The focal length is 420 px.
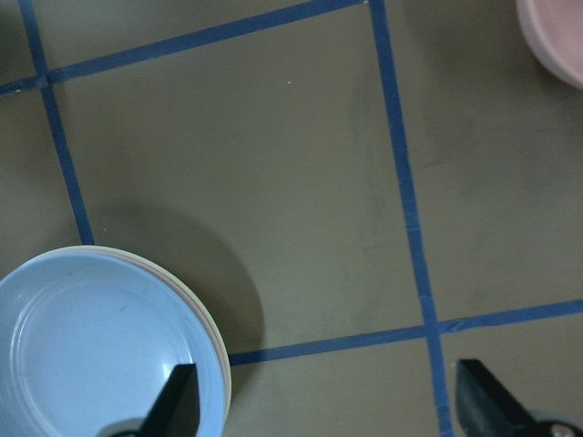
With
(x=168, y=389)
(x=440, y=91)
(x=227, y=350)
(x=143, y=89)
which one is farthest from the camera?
(x=227, y=350)

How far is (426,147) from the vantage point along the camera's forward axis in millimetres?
293

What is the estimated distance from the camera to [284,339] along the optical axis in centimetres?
32.4

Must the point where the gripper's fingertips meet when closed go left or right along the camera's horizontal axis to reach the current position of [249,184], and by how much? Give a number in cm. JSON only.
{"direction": "left", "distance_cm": 4.4}

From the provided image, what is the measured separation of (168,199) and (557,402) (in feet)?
1.066

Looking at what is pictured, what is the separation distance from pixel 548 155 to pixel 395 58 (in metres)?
0.122

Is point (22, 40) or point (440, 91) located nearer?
point (440, 91)

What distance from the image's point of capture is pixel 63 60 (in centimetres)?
31.0

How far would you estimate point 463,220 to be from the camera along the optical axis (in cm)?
29.8

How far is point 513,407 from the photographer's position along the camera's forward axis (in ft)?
0.372

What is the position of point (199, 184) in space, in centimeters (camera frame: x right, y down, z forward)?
(-6.9, -2.5, 31.3)

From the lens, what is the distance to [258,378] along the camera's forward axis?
0.331 meters

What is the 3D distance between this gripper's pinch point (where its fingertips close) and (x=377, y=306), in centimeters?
16.2

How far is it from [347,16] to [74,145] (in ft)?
0.720

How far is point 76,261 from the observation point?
0.311 m

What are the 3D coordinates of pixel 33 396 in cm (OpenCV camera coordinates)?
(-21.2, 14.5, 34.3)

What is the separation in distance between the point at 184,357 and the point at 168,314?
0.036 meters

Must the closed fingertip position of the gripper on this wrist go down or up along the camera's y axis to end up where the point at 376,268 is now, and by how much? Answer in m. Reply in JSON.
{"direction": "up", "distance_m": 0.021}

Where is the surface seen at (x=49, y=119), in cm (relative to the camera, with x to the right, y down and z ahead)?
(-18.3, -7.4, 31.8)

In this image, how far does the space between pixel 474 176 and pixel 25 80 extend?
33.5cm

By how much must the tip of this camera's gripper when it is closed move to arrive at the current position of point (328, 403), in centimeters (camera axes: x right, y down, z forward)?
(1.5, 8.6, 16.9)

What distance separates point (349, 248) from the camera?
309 millimetres

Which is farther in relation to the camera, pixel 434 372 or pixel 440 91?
pixel 434 372

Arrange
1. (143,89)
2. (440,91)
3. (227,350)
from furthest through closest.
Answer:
(227,350) → (143,89) → (440,91)

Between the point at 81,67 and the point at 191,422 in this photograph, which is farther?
the point at 81,67

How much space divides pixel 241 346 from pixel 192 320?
6.0cm

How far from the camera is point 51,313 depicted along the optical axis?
0.333 m
